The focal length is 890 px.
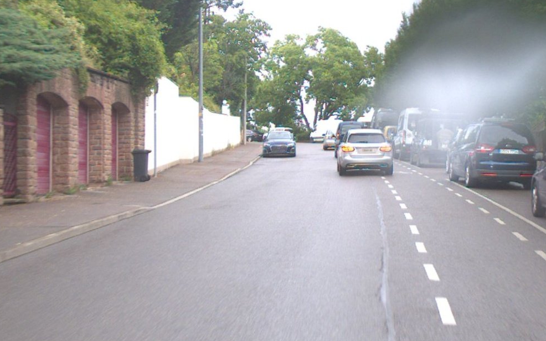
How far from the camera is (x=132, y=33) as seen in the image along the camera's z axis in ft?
88.6

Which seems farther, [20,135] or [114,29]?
[114,29]

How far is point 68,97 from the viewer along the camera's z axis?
2207 cm

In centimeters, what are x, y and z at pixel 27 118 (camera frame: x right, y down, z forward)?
(-501, -104, 1914)

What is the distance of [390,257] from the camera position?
419 inches

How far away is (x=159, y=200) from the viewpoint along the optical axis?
20928mm

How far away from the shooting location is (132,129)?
93.6ft

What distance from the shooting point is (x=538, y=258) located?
10400 mm

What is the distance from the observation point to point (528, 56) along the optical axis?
84.8 feet

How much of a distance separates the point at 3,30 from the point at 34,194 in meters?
3.36

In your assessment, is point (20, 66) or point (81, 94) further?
point (81, 94)

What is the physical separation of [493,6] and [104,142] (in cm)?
1117

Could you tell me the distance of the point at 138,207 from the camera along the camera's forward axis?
18377 mm

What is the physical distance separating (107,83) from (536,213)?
14.0m

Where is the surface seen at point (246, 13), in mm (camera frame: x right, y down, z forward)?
(-2256, -13079, 78168)

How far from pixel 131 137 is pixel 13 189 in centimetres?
951

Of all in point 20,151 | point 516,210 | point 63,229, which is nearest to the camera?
point 63,229

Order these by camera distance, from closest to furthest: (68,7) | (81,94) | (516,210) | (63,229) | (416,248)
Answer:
(416,248) < (63,229) < (516,210) < (81,94) < (68,7)

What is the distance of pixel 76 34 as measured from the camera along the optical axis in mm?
21893

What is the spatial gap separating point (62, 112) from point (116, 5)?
23.5ft

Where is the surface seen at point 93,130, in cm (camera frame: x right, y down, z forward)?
(-489, -105, 2541)

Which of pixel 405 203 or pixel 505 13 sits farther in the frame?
pixel 505 13

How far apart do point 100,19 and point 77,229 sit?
547 inches
